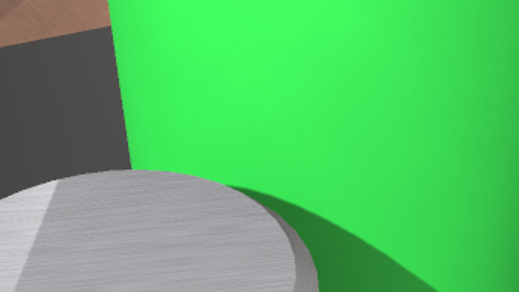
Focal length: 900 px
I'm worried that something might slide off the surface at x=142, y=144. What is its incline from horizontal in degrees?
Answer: 89°.
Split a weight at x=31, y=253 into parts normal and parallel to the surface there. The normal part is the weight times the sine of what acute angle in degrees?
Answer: 90°.
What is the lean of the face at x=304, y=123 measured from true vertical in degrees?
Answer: 1°.
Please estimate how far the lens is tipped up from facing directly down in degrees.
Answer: 58°.
